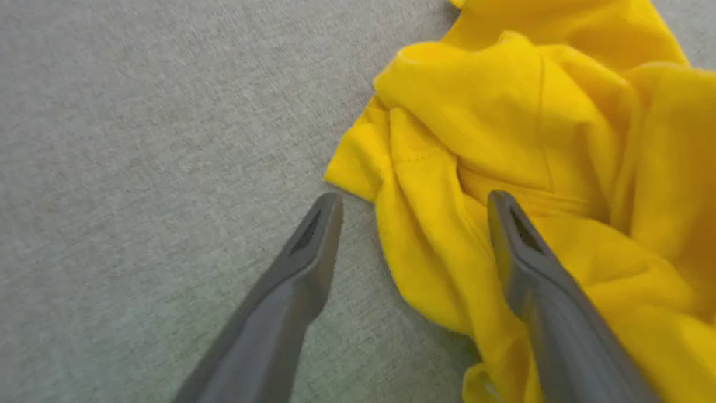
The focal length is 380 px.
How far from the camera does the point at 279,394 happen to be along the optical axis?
0.07 meters

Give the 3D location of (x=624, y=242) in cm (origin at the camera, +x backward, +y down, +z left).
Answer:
(-9.5, 1.1, -7.2)

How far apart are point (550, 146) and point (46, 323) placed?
0.15m

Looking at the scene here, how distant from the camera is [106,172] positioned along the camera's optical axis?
5.06 inches

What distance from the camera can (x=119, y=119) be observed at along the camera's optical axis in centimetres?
13.6

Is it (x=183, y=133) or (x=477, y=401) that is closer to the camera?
(x=477, y=401)

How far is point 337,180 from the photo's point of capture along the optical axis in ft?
0.43

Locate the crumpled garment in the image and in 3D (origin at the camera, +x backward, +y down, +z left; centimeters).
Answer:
(526,112), at (-10.7, -2.7, -5.0)

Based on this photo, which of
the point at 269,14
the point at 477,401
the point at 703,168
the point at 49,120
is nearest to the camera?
the point at 703,168

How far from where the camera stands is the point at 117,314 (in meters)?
0.11

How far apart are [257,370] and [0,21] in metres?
0.18

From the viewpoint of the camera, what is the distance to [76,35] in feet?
0.49

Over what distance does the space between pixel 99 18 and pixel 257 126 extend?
8.1cm

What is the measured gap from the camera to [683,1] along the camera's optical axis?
0.655ft

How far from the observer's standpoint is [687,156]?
9.0 cm

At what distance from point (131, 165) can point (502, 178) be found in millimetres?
119

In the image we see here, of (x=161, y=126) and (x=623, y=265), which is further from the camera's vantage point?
(x=161, y=126)

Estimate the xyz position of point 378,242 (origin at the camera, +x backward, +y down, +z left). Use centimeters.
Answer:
(-12.8, 1.4, -0.7)
